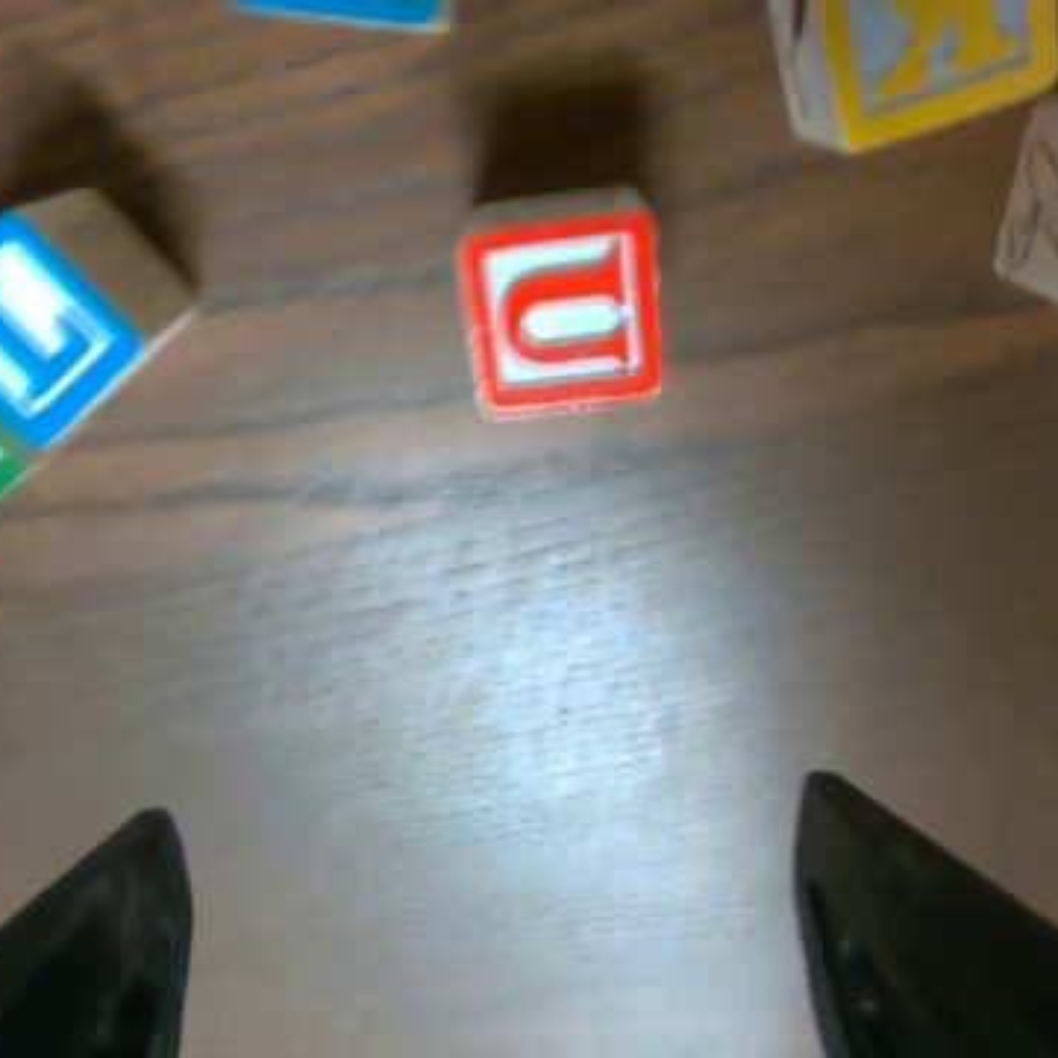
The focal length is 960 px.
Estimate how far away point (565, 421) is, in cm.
19.0
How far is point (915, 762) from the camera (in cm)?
22.1
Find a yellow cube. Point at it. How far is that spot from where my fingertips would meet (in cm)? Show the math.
Where the fingertips would meet: at (462, 875), depth ≈ 9.5 cm
Yellow cube: at (900, 69), depth ≈ 13.2 cm
Ahead = object depth - fingertip depth = 13.2 - 9.5 = 3.7 cm
Right of the fingertips ≈ 6.1 cm
Down from the fingertips ≈ -9.8 cm
Straight-line distance = √(ahead² + right² + down²) = √(3.7² + 6.1² + (-9.8)²) = 12.1 cm
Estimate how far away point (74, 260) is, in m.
0.154
